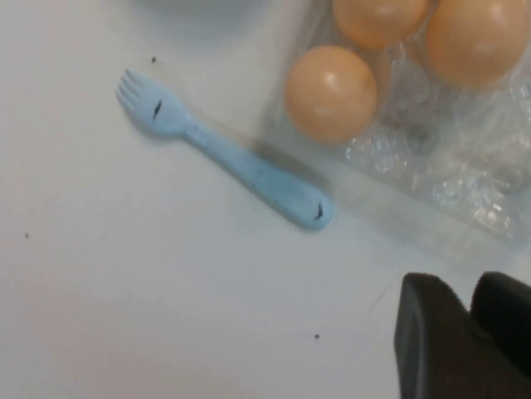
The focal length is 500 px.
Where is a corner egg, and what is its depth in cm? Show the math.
Pixel: (331, 93)
Edge pixels: (297, 128), (364, 61)
Apparent size = sqrt((364 - 297)**2 + (128 - 61)**2) = 95 px
Real size ~ 4.4 cm
Distance = focal length * real size / apparent size = 500 * 4.4 / 95 = 23.2 cm
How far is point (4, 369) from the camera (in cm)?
40.5
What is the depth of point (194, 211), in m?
0.324
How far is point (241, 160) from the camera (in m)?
0.302
